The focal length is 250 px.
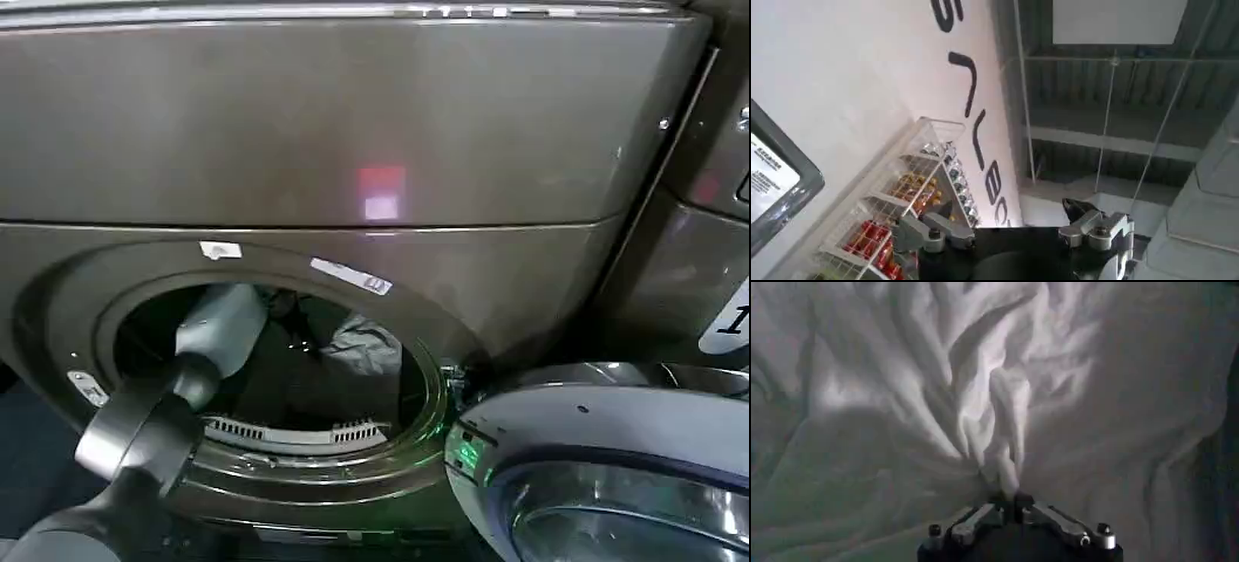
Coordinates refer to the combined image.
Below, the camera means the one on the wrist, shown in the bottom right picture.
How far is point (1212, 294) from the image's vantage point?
0.17 meters

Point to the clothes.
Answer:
(979, 396)
